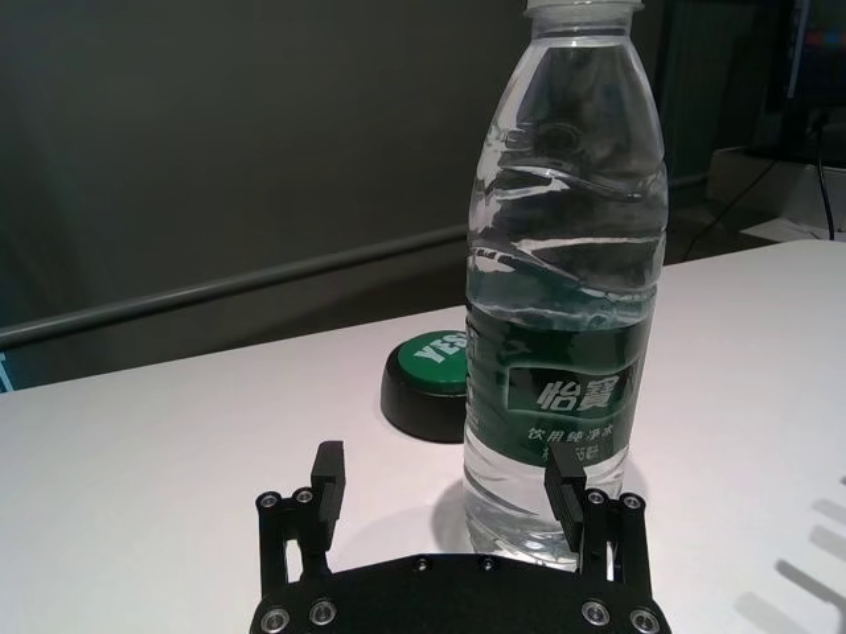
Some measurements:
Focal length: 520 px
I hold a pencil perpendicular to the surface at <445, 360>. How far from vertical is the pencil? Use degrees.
about 12 degrees
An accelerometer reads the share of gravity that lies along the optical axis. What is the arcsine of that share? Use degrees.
about 26 degrees
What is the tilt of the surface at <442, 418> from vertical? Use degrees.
about 9 degrees
